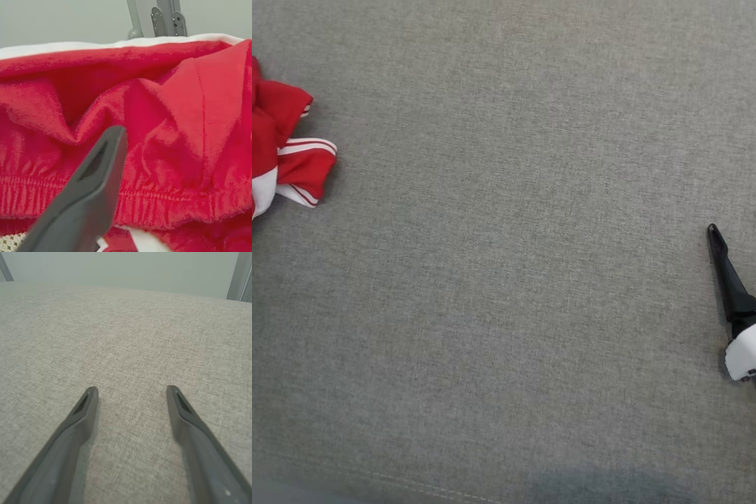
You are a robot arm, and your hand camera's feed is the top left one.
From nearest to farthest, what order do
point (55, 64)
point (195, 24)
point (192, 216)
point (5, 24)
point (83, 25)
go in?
point (192, 216) < point (55, 64) < point (5, 24) < point (83, 25) < point (195, 24)

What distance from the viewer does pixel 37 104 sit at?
143 mm

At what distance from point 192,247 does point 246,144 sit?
0.05m

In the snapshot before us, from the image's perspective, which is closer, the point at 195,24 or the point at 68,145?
the point at 68,145

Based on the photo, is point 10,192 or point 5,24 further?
point 5,24

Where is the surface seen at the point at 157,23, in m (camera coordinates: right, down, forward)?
(0.081, -0.262, 0.847)

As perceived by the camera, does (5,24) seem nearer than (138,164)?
No

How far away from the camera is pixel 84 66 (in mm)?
157

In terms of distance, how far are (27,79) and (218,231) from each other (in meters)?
0.10

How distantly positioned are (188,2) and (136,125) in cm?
69.1

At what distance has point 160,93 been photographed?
148mm

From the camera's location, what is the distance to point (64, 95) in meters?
0.16

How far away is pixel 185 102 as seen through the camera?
0.476ft

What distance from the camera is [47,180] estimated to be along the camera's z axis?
0.478 feet

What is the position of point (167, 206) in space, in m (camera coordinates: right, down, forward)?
(0.017, 0.033, 0.136)

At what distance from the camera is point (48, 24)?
0.59 m

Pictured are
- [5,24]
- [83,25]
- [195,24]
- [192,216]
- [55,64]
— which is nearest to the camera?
[192,216]

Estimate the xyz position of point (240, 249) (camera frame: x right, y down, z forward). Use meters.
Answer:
(0.047, 0.050, 0.132)

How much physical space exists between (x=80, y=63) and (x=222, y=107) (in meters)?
0.07

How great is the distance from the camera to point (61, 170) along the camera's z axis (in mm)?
148

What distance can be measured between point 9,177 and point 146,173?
0.180 feet

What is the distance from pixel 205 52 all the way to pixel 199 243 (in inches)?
4.28

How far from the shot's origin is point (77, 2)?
627 millimetres
